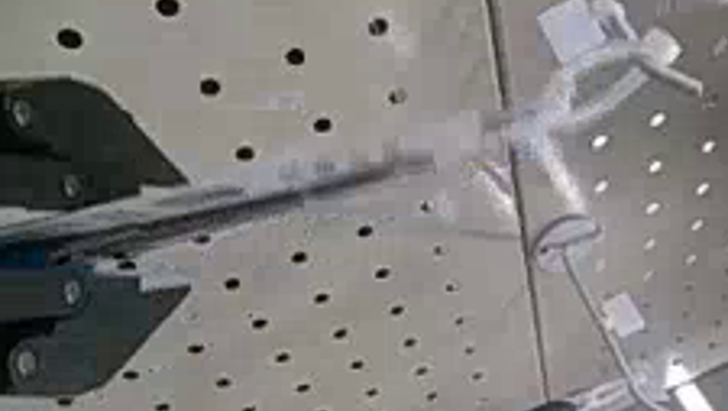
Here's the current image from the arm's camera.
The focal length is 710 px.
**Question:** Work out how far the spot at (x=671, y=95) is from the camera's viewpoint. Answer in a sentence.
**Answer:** The spot at (x=671, y=95) sits 29.3 centimeters from the camera.

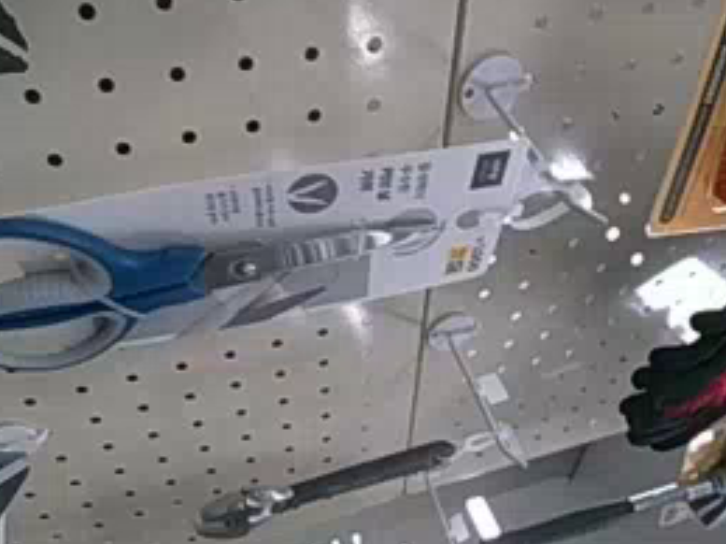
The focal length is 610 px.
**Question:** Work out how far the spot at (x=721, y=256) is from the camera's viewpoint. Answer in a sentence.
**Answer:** The spot at (x=721, y=256) sits 47.0 centimeters from the camera.

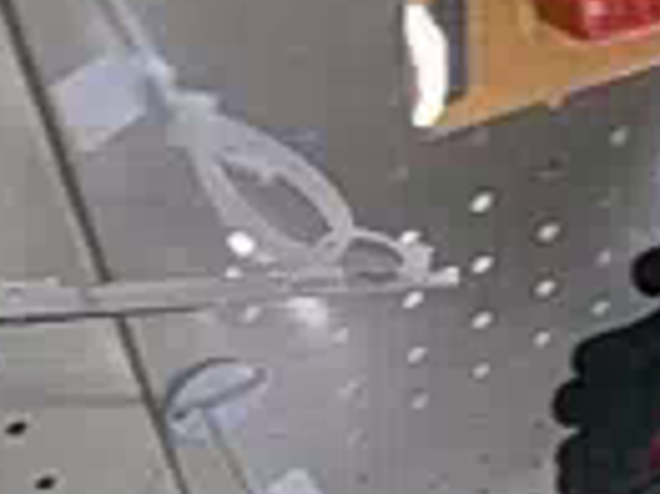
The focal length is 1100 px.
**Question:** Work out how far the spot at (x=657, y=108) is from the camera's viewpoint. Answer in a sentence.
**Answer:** The spot at (x=657, y=108) sits 39.6 centimeters from the camera.

